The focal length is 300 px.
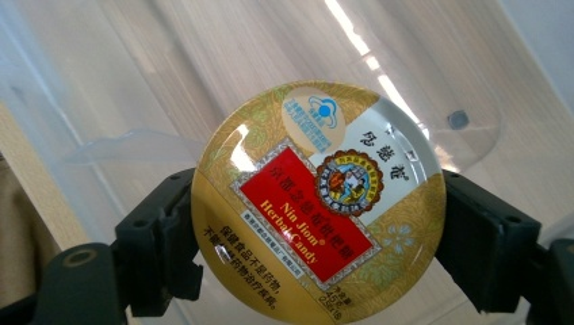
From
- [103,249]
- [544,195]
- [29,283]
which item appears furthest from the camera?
[29,283]

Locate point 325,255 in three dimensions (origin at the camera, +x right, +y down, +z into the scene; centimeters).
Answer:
(1.0, 2.4, 7.6)

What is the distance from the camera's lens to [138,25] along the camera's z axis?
18.1 centimetres

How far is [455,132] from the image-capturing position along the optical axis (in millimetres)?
177

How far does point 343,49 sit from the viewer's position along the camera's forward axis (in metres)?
0.178

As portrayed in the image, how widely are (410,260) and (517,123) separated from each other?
0.155m

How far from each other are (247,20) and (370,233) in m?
0.154

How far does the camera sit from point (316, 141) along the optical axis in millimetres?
75

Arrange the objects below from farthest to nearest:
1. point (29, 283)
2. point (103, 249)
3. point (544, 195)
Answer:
1. point (29, 283)
2. point (544, 195)
3. point (103, 249)

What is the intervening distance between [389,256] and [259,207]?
0.036 m

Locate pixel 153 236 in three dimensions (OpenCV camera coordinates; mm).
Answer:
(-29, 16, 63)

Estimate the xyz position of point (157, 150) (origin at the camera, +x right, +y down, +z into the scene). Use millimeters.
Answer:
(-79, -7, 179)

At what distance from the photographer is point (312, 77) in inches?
6.99

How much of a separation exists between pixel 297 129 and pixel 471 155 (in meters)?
0.149

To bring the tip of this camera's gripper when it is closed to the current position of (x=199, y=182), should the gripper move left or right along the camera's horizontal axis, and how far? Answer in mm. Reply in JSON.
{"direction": "left", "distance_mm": 32}

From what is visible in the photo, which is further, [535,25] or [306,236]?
[535,25]

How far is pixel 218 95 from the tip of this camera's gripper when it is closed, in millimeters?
96

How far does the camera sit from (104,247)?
0.063 m

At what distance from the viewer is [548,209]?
176mm

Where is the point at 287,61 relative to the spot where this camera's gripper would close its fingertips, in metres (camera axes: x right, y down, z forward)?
(-0.008, -0.068, 0.066)

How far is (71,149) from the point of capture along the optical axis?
7.13 inches

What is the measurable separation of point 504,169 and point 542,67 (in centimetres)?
6.7

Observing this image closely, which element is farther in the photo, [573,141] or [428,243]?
[573,141]

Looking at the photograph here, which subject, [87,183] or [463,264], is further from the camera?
[87,183]

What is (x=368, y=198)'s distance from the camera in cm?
7.5

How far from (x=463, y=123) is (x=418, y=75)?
4.0cm

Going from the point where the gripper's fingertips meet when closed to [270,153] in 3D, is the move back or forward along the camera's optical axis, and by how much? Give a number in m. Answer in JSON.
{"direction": "back", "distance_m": 0.037}
